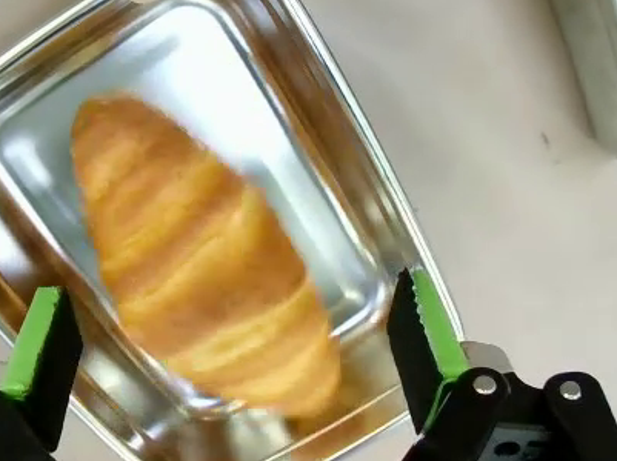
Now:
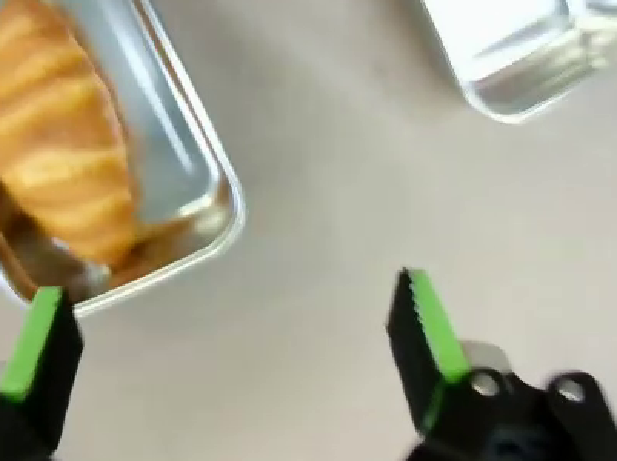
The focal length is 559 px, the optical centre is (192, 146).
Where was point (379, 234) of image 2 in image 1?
[530, 308]
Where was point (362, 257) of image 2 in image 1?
[513, 333]
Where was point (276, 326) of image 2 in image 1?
hidden
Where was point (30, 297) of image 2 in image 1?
out of view
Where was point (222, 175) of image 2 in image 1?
hidden
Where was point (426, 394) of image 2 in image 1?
on the gripper
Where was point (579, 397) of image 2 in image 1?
on the gripper
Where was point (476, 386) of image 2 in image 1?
on the gripper
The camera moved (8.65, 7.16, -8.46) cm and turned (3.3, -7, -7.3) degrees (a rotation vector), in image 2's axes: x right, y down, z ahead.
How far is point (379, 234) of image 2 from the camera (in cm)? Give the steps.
In image 1: (530, 308)
Lens distortion: too large to triangulate
Depth by eye ≈ 30.3 cm
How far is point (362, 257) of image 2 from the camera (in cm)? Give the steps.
In image 1: (513, 333)
Lens distortion: too large to triangulate
Depth by eye ≈ 30.6 cm
